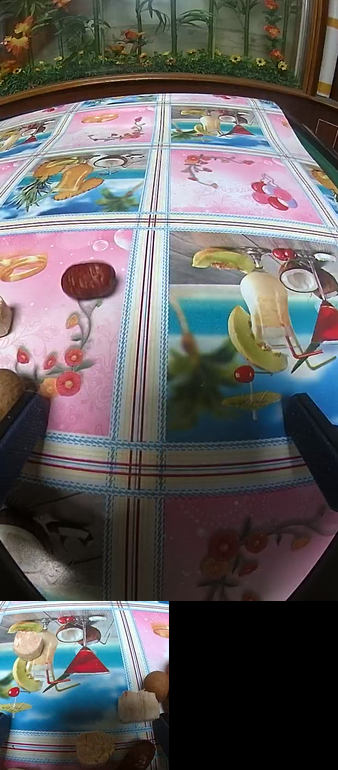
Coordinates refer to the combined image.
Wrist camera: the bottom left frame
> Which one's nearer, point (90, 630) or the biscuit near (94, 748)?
biscuit near (94, 748)
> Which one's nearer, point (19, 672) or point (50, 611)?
point (19, 672)
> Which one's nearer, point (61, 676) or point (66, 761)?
point (66, 761)
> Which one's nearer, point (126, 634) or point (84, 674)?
point (84, 674)
